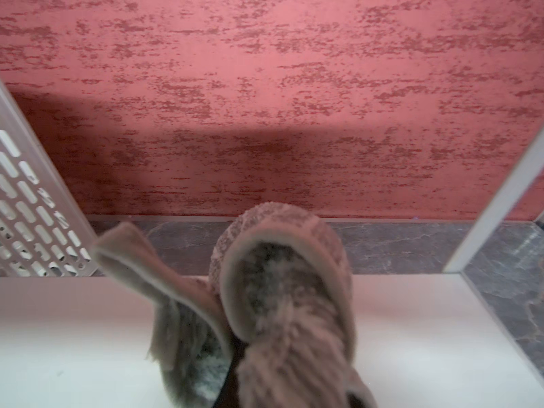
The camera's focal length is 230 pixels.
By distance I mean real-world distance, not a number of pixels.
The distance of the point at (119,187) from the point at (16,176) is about 0.200 metres.
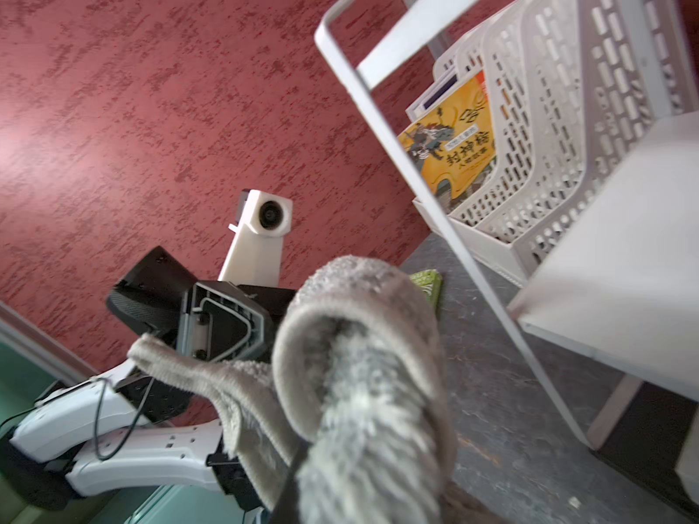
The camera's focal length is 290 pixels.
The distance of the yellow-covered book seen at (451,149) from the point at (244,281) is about 0.442 metres.
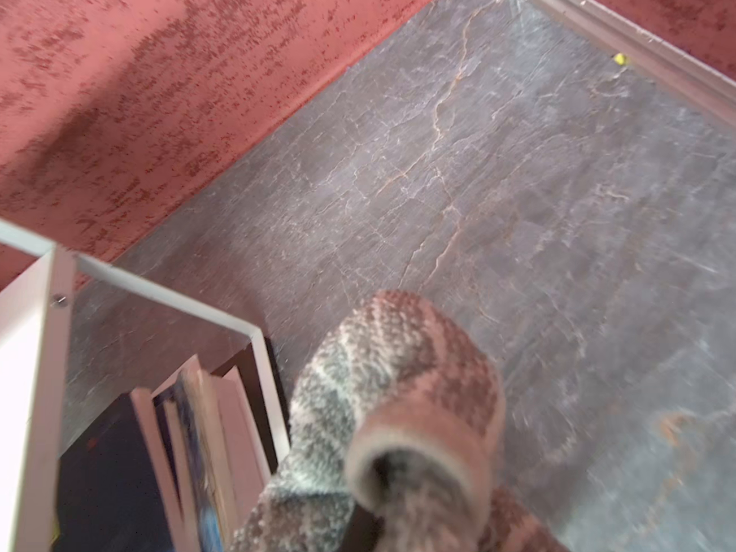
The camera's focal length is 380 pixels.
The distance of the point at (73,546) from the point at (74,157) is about 0.387 metres.
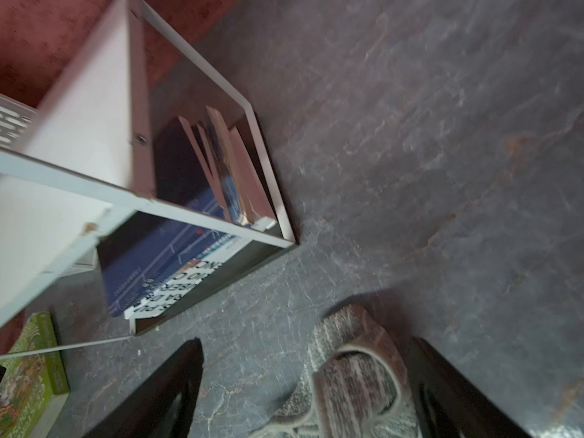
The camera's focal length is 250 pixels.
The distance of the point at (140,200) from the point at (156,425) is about 0.111 metres.
